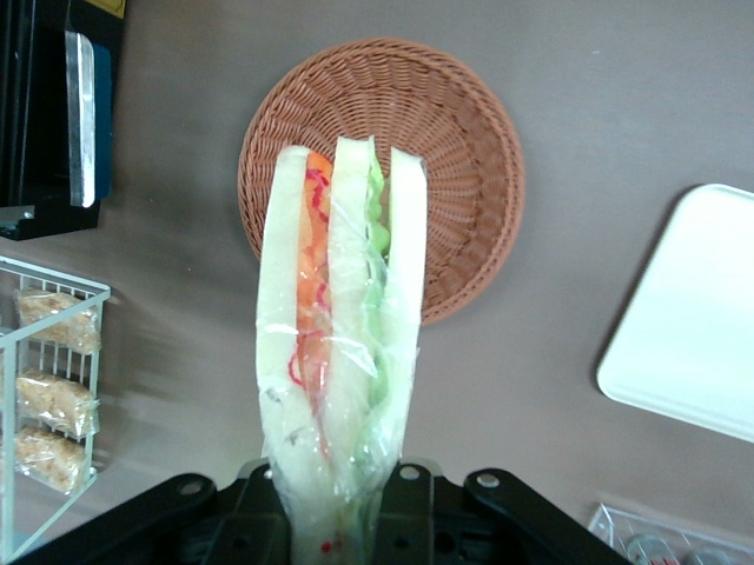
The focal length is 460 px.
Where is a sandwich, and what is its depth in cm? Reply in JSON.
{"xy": [339, 352], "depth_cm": 11.3}
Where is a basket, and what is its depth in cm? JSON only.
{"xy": [461, 153], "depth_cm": 48.2}
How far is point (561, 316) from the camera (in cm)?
53.8
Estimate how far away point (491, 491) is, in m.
0.106
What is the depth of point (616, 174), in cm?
48.5
